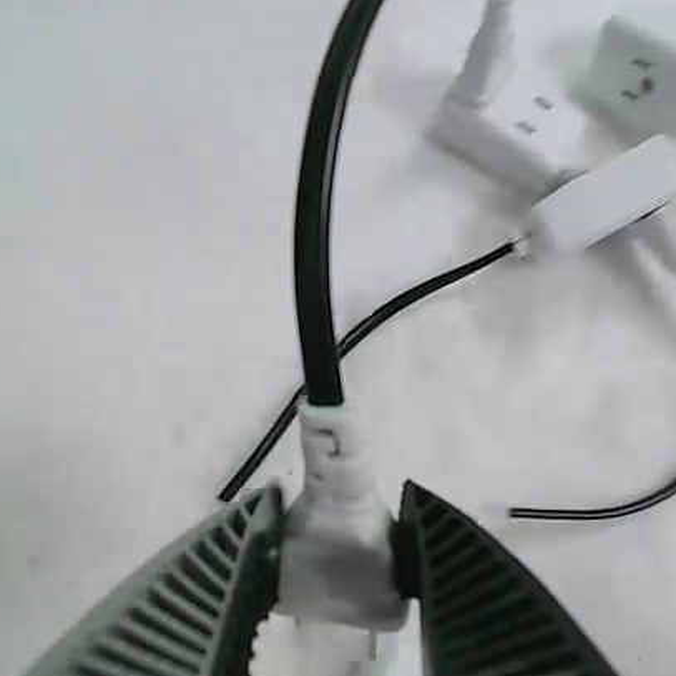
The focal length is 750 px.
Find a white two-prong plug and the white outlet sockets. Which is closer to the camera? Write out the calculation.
White two-prong plug: at (341, 543), depth ≈ 11.8 cm
White outlet sockets: at (610, 196), depth ≈ 22.9 cm
Comparison: 11.8 < 22.9
Answer: white two-prong plug
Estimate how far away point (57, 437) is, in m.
0.223
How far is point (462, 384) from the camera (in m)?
0.231
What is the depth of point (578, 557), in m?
0.224
